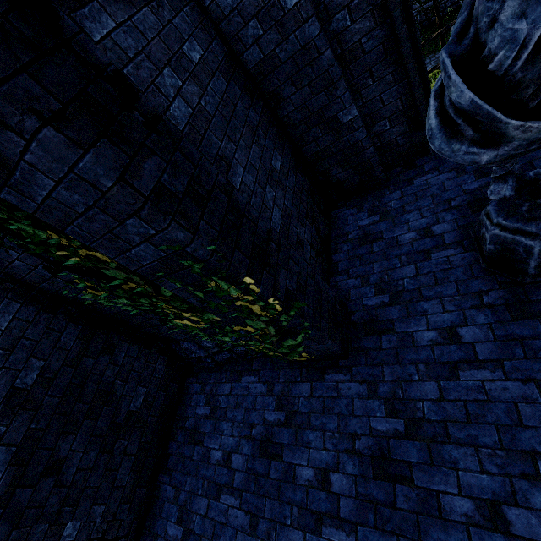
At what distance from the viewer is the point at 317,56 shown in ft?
11.0

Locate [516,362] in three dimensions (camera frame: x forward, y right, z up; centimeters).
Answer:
(254, 232, -86)

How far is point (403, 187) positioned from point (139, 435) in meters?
5.88

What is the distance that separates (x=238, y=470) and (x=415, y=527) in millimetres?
2161

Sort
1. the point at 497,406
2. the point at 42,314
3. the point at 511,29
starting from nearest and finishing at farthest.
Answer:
the point at 511,29 → the point at 497,406 → the point at 42,314

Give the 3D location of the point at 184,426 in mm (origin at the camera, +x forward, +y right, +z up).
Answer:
(4633, -1469, -2671)

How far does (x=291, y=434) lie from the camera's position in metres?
3.47

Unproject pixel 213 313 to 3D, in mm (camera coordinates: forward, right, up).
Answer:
(2816, -594, -444)

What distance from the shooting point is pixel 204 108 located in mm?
2807

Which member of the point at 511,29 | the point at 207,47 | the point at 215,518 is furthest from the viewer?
the point at 215,518

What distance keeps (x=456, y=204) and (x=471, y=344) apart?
1973mm

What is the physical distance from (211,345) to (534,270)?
419 cm

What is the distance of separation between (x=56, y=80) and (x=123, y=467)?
4.87 m

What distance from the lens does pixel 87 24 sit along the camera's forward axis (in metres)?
1.94

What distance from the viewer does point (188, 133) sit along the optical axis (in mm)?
2518

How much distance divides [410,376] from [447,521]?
119cm

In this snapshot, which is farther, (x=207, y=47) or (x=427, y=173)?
(x=427, y=173)

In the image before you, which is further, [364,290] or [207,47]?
[364,290]

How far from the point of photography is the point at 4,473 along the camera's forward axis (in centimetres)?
310

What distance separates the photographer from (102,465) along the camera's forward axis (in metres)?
3.86

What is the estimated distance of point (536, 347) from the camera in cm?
252

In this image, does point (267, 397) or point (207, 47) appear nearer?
point (207, 47)

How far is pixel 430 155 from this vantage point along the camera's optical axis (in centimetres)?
445
